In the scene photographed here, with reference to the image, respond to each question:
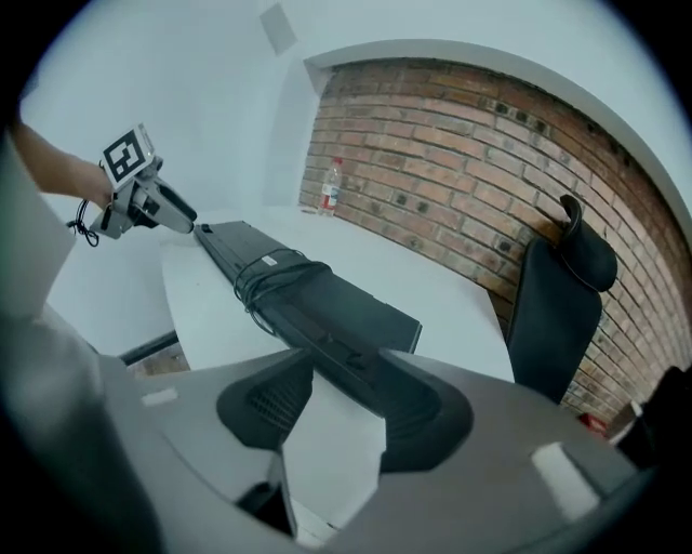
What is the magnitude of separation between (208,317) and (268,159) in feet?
2.281

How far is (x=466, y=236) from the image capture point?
0.435 meters

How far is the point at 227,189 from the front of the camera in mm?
590

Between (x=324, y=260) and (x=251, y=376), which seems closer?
(x=251, y=376)

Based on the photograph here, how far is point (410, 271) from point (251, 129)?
2.677ft

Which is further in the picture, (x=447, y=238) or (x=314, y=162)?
(x=314, y=162)

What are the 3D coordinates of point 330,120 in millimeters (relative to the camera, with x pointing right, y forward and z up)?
(-63, 566, 657)

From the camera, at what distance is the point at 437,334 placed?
0.700 ft

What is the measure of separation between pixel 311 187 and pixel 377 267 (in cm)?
57.7

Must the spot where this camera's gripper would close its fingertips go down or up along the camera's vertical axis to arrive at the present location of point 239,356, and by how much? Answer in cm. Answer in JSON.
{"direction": "down", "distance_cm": 2.7}

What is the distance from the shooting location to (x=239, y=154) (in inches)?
21.17

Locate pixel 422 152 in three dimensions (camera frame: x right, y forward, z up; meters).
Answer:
(0.251, 0.433, 0.385)

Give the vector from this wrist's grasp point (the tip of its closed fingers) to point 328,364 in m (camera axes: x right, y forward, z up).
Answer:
(-0.008, 0.028, -0.030)

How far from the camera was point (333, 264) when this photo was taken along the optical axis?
1.037 feet

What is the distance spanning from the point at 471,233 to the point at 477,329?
1.058 ft

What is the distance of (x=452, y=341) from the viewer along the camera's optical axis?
0.208 metres

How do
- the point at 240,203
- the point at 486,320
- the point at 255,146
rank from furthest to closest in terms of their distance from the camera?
the point at 240,203 > the point at 255,146 > the point at 486,320

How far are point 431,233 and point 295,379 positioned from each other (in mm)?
548

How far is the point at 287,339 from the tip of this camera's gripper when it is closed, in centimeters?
6.5

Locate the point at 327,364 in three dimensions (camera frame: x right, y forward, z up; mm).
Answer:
(-16, 135, -83)

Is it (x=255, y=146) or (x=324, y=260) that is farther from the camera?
(x=255, y=146)

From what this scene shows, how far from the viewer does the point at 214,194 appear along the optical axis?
1.835ft

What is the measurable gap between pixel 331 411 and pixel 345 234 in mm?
456

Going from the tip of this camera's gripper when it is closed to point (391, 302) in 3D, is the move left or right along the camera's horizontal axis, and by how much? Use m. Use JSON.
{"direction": "right", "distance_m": 0.083}

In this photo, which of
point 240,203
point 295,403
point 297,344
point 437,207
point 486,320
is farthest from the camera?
point 240,203

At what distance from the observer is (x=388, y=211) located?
0.556m

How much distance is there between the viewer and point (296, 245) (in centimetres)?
35.1
